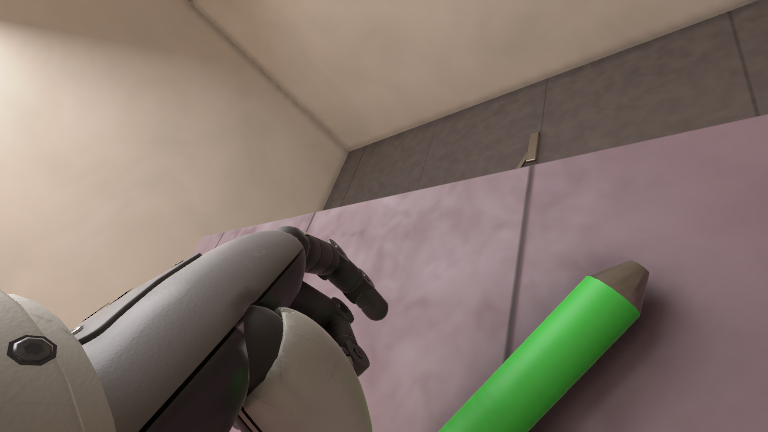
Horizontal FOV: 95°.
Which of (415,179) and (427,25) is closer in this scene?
(427,25)

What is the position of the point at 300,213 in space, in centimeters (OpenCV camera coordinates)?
(-43.0, -1.3, 183.4)

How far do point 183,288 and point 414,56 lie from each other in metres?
1.542

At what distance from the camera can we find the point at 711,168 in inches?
5.95

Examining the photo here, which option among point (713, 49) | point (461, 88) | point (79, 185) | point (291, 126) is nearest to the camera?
point (713, 49)

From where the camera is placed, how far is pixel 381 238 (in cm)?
27.0

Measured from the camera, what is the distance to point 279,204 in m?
1.752

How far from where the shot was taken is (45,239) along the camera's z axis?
3.703 feet

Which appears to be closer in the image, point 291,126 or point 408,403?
point 408,403

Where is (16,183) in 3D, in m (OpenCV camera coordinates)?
(-1.132, -0.100, 1.097)

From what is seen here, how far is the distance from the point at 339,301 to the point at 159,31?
5.773 ft

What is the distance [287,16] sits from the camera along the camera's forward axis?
1.468 metres

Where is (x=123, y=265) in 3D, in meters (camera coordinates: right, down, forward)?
(-0.927, 0.176, 1.267)

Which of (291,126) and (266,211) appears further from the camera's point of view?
(291,126)

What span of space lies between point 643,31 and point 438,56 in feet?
2.207

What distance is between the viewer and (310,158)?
1923mm

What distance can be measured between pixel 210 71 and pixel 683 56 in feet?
5.703

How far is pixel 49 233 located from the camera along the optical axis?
44.77 inches

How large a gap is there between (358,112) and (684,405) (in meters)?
1.822

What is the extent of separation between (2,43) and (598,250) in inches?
66.72

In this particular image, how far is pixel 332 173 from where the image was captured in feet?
6.635

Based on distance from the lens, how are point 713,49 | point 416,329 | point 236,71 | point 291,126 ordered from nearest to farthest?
point 416,329
point 713,49
point 236,71
point 291,126

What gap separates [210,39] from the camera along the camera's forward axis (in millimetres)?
1600
